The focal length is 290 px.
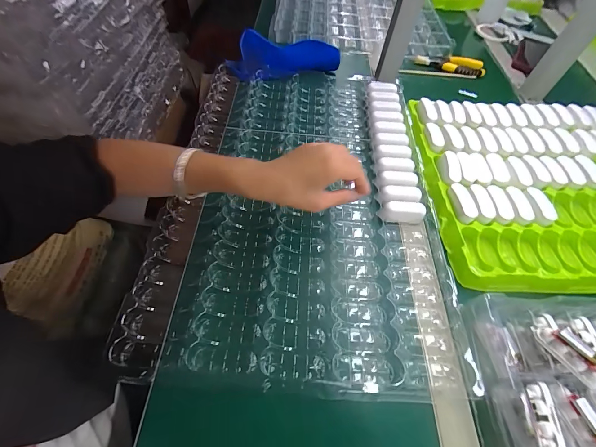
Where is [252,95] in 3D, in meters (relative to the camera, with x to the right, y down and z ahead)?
(-0.089, -0.250, 0.555)

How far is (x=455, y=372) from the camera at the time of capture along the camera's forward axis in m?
0.321

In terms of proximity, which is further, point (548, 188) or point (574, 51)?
point (574, 51)

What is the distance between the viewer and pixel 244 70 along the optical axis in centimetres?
61.0

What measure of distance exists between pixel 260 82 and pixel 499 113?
473 millimetres

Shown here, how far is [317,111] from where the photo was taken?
56.7 centimetres

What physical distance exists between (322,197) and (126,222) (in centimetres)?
91.7

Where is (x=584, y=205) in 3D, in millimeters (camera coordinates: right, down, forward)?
(464, -29, 462)

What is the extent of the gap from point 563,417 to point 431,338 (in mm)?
129

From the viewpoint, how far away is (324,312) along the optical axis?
0.351 m

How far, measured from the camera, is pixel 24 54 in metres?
0.544

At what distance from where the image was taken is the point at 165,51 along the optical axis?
101.5cm

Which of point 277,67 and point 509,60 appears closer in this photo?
point 277,67

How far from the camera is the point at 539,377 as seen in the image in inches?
11.53

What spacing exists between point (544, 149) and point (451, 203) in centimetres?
23.6

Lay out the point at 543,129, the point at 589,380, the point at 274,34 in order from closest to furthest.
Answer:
the point at 589,380 < the point at 543,129 < the point at 274,34

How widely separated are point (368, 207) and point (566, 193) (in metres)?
0.331

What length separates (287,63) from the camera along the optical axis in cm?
63.6

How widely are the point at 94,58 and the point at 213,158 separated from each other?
581 mm

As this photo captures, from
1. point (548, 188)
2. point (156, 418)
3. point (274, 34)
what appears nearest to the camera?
point (156, 418)

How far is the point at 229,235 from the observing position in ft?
1.312

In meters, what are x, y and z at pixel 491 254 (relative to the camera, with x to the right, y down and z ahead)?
(0.284, 0.046, 0.418)
